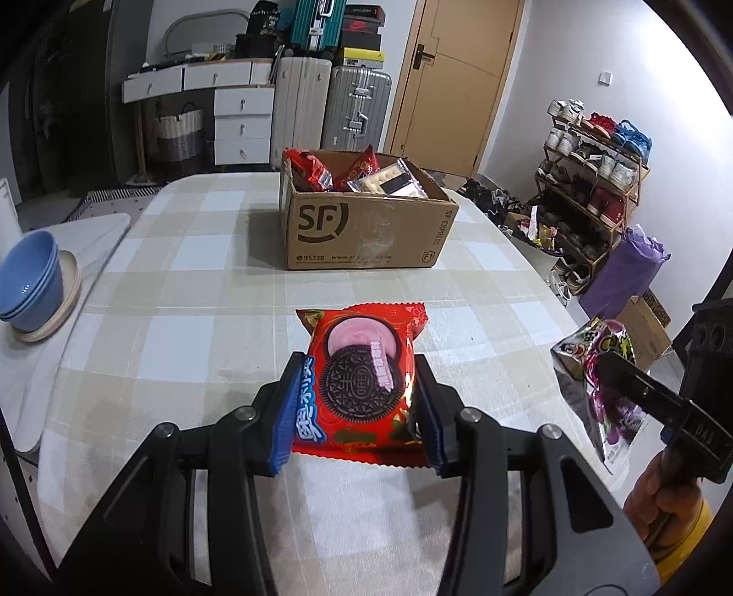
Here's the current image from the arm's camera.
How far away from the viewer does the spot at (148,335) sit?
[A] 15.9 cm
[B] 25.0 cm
B
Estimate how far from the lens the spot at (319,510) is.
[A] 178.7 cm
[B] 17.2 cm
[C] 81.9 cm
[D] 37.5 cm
B
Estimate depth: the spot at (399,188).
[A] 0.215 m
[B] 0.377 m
B
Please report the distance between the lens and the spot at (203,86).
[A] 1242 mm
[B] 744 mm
A
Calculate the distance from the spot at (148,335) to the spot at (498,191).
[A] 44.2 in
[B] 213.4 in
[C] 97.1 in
C
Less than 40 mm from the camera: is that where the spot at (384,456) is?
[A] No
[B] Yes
A
